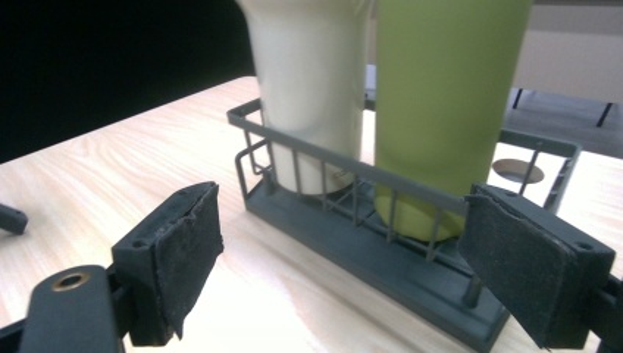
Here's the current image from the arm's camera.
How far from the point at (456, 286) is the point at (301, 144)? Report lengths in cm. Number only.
14
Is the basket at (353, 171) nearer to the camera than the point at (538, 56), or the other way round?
basket at (353, 171)
